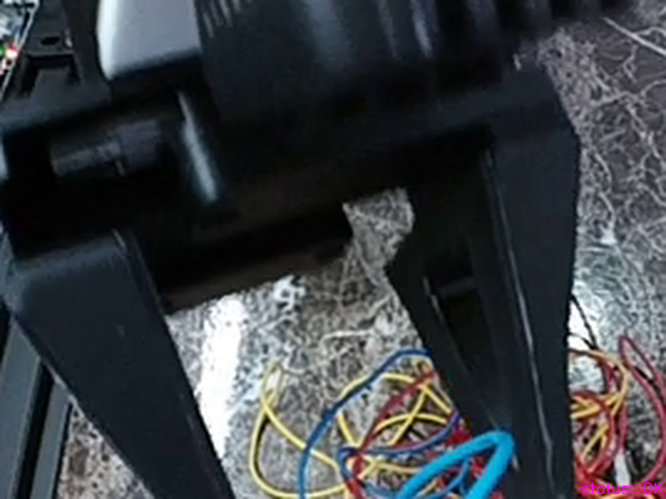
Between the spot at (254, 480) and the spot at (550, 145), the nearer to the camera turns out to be the spot at (550, 145).
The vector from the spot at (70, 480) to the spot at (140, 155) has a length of 9.1 inches.
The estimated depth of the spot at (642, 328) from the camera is 12.5 inches.
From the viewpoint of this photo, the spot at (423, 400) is 12.6 inches away.
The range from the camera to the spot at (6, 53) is 17.6 inches.
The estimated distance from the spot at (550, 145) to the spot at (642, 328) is 7.9 inches.
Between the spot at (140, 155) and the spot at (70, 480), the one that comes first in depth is the spot at (140, 155).
